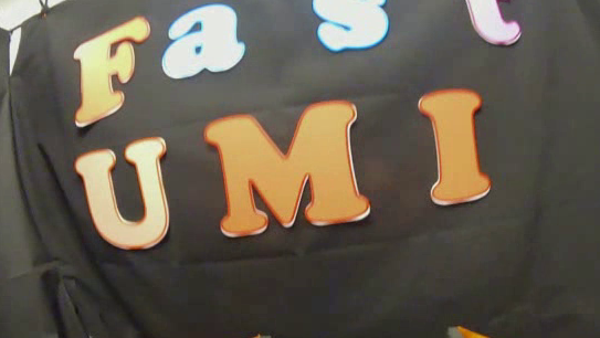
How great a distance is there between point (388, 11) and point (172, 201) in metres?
0.807

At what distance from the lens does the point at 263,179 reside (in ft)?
2.804

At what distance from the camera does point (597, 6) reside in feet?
2.341

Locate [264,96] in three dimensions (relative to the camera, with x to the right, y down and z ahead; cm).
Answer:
(-9.1, -20.6, 86.9)

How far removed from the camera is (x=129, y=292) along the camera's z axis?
887 millimetres

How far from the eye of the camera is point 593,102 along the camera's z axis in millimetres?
774

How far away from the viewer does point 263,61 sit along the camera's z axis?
34.59 inches

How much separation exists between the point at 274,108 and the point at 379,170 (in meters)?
0.309

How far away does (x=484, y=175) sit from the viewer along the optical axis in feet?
2.685

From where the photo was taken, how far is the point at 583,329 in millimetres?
741

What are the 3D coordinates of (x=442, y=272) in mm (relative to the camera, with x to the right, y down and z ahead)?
(354, 300, 812)

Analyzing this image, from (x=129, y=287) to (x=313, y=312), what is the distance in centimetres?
53.2

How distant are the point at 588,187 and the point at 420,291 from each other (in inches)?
23.80

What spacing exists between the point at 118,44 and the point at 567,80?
1340 millimetres

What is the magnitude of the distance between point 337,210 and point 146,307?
64.0 cm

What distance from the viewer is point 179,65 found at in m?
0.895

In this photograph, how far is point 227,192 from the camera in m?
0.860

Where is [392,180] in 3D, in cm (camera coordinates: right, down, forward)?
(22.2, 3.1, 83.5)
